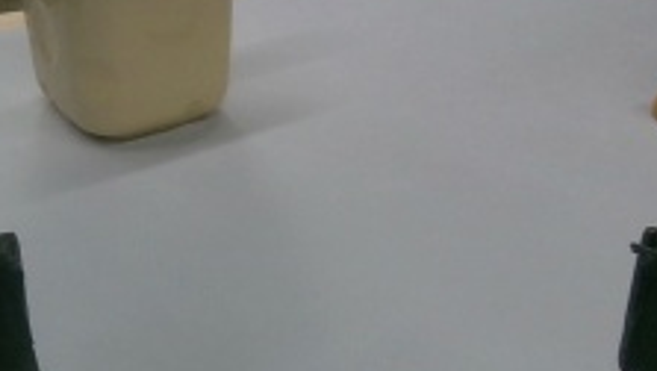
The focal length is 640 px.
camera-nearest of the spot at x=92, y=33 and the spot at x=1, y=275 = The spot at x=1, y=275
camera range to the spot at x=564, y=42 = 48.4 centimetres
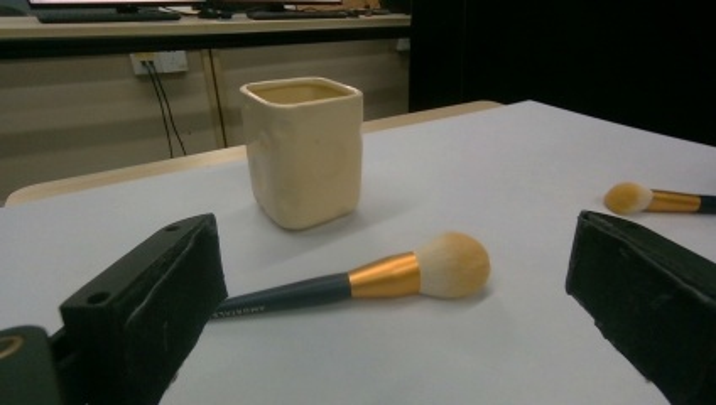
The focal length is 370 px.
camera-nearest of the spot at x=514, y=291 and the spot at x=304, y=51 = The spot at x=514, y=291
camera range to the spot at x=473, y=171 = 42.6 centimetres
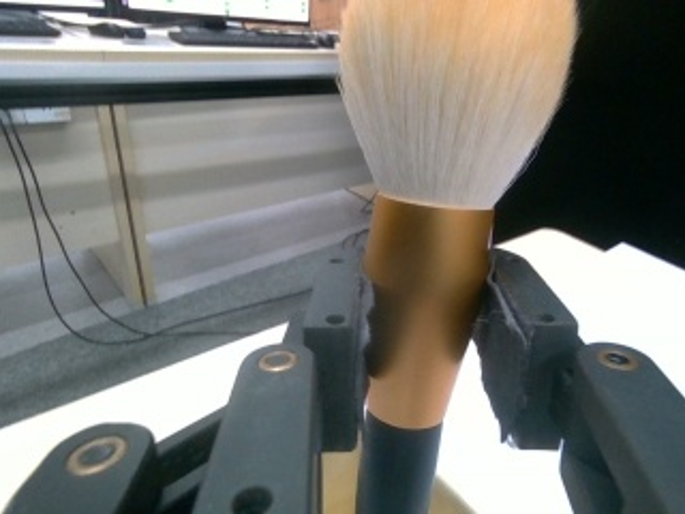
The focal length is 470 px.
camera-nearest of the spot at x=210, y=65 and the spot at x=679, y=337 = The spot at x=679, y=337
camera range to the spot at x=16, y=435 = 30.9 centimetres
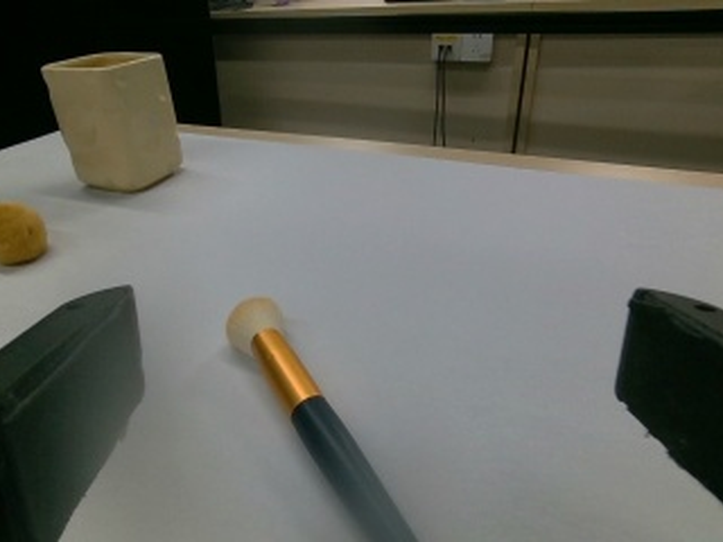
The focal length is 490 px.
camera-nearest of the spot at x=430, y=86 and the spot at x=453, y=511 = The spot at x=453, y=511
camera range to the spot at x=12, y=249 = 31.6 centimetres
